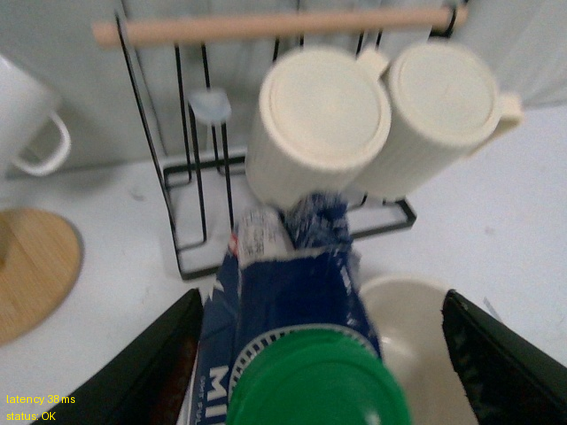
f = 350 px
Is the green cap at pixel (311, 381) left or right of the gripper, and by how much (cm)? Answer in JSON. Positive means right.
{"right_cm": -0.5}

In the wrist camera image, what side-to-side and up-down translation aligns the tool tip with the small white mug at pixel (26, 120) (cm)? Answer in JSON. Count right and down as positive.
{"right_cm": -16.1, "down_cm": -1.6}

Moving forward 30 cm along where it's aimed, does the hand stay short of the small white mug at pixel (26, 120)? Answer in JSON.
{"answer": false}

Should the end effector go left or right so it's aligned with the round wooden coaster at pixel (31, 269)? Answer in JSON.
{"answer": "left"}

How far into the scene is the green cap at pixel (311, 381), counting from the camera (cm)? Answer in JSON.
{"answer_cm": 5.5}

